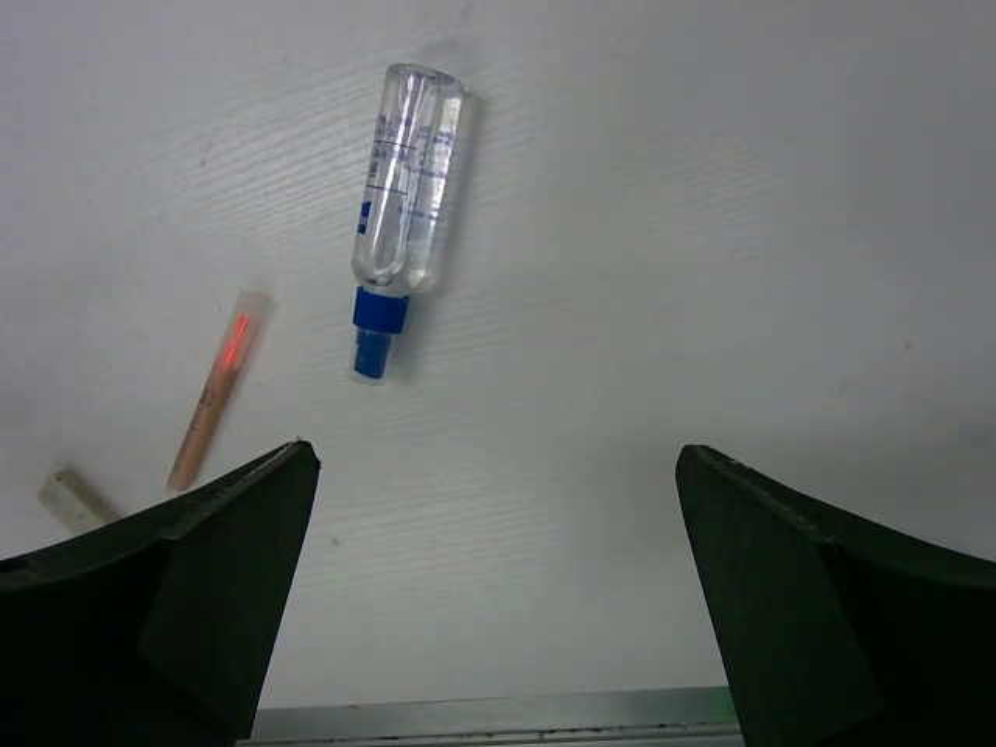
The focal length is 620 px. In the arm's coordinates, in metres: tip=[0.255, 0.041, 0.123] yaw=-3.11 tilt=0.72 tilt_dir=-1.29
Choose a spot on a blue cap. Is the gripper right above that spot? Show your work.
Blue cap: at (380, 312)
Going straight down, the gripper lands at: (557, 371)
Error right in the picture ≈ -0.071 m
Error up in the picture ≈ 0.027 m
Picture right, in the arm's axes = (cos(yaw), sin(yaw)) = (cos(-3.11), sin(-3.11)) = (-1.000, -0.032)
Picture up, in the arm's axes = (-sin(yaw), cos(yaw)) = (0.032, -1.000)
Move = error right * picture right + error up * picture up = -0.071 * (-1.000, -0.032) + 0.027 * (0.032, -1.000) = (0.072, -0.025) m
Goal = tip + move = (0.255, 0.041) + (0.072, -0.025) = (0.327, 0.016) m
Distance to move = sqrt(0.072^2 + (-0.025)^2) = 0.076 m
Lined up (within 0.02 m)? 0.076 >= 0.02, so no
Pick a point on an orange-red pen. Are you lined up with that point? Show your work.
Orange-red pen: at (215, 391)
Going straight down, the gripper lands at: (557, 371)
Error right in the picture ≈ -0.170 m
Error up in the picture ≈ -0.014 m
Picture right, in the arm's axes = (cos(yaw), sin(yaw)) = (cos(-3.11), sin(-3.11)) = (-1.000, -0.032)
Picture up, in the arm's axes = (-sin(yaw), cos(yaw)) = (0.032, -1.000)
Move = error right * picture right + error up * picture up = -0.170 * (-1.000, -0.032) + (-0.014) * (0.032, -1.000) = (0.170, 0.019) m
Goal = tip + move = (0.255, 0.041) + (0.170, 0.019) = (0.425, 0.060) m
Distance to move = sqrt(0.170^2 + 0.019^2) = 0.171 m
Lined up (within 0.02 m)? 0.171 >= 0.02, so no
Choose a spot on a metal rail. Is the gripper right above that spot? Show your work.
Metal rail: at (498, 721)
Going straight down, the gripper lands at: (557, 371)
Error right in the picture ≈ -0.029 m
Error up in the picture ≈ -0.181 m
Picture right, in the arm's axes = (cos(yaw), sin(yaw)) = (cos(-3.11), sin(-3.11)) = (-1.000, -0.032)
Picture up, in the arm's axes = (-sin(yaw), cos(yaw)) = (0.032, -1.000)
Move = error right * picture right + error up * picture up = -0.029 * (-1.000, -0.032) + (-0.181) * (0.032, -1.000) = (0.023, 0.182) m
Goal = tip + move = (0.255, 0.041) + (0.023, 0.182) = (0.278, 0.223) m
Distance to move = sqrt(0.023^2 + 0.182^2) = 0.183 m
Lined up (within 0.02 m)? 0.183 >= 0.02, so no
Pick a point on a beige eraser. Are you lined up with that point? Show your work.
Beige eraser: at (77, 495)
Going straight down, the gripper lands at: (557, 371)
Error right in the picture ≈ -0.261 m
Error up in the picture ≈ -0.075 m
Picture right, in the arm's axes = (cos(yaw), sin(yaw)) = (cos(-3.11), sin(-3.11)) = (-1.000, -0.032)
Picture up, in the arm's axes = (-sin(yaw), cos(yaw)) = (0.032, -1.000)
Move = error right * picture right + error up * picture up = -0.261 * (-1.000, -0.032) + (-0.075) * (0.032, -1.000) = (0.259, 0.083) m
Goal = tip + move = (0.255, 0.041) + (0.259, 0.083) = (0.514, 0.124) m
Distance to move = sqrt(0.259^2 + 0.083^2) = 0.272 m
Lined up (within 0.02 m)? 0.272 >= 0.02, so no
